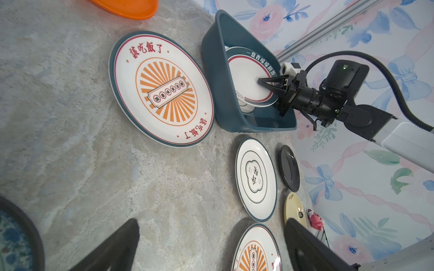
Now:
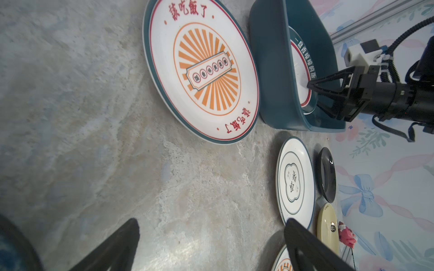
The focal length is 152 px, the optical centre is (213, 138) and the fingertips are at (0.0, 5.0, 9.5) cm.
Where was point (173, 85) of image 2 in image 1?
[136, 105]
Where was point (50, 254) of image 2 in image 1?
[44, 235]
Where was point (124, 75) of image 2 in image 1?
[96, 102]
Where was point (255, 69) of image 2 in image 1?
[209, 87]
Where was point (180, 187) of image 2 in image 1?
[148, 184]
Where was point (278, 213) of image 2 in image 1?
[241, 203]
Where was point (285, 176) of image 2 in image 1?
[246, 171]
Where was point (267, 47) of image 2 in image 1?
[215, 70]
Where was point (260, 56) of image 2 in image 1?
[212, 77]
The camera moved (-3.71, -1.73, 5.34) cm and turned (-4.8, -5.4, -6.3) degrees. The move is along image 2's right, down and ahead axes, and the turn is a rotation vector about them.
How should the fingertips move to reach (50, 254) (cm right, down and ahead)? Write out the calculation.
Same point in image 1: (44, 235)
Lens distortion: small
Corrected for the turn = (44, 235) rotated by (4.8, 5.4, 6.3) degrees = (71, 195)
Parallax in y = 195 - 254 = -59 px
Pixels from centre = 195 - 138 = 57 px
Depth = (focal length * move down - pixels from centre * move ahead) / parallax = (152 * (-1.73) - 57 * 5.34) / (-59) = (-262.96 - 304.38) / (-59) = -567.34 / (-59) = 9.6 cm
Right of the camera: about -10.4 cm
Down from the camera: about 6.9 cm
From the fingertips = (right, down, depth) - fingertips = (-10.4, 6.9, 9.6) - (0.0, 5.0, 9.5) = (-10.4, 1.9, 0.1) cm
Would the fingertips close on that exact spot? no
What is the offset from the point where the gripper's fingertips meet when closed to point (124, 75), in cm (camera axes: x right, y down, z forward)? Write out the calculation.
Same point in image 1: (96, 102)
Lens distortion: small
Corrected for the turn = (96, 102) rotated by (4.8, 5.4, 6.3) degrees = (120, 80)
Parallax in y = 80 - 75 = 5 px, too small to triangulate
Estimated depth: about 13.4 cm
Right of the camera: about -7.9 cm
Down from the camera: about -5.2 cm
From the fingertips = (right, down, depth) - fingertips = (-7.9, -5.2, 13.4) - (0.0, 5.0, 9.5) = (-7.9, -10.2, 3.9) cm
Would the fingertips close on that exact spot? no
